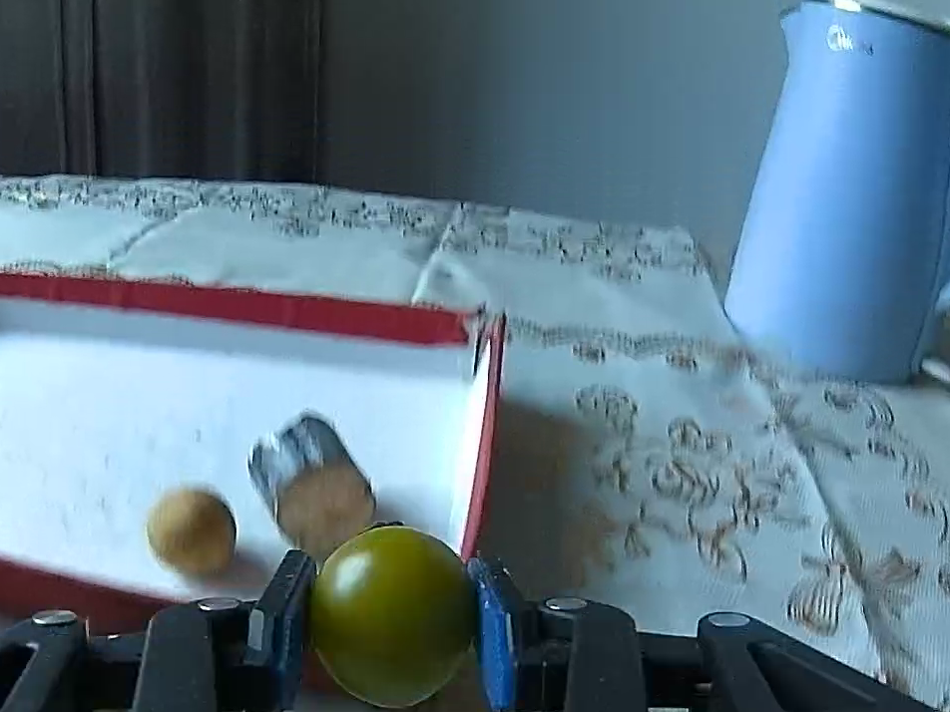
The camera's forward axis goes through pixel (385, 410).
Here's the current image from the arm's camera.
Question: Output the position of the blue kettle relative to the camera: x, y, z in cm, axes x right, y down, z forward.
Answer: (26.8, -6.7, 38.0)

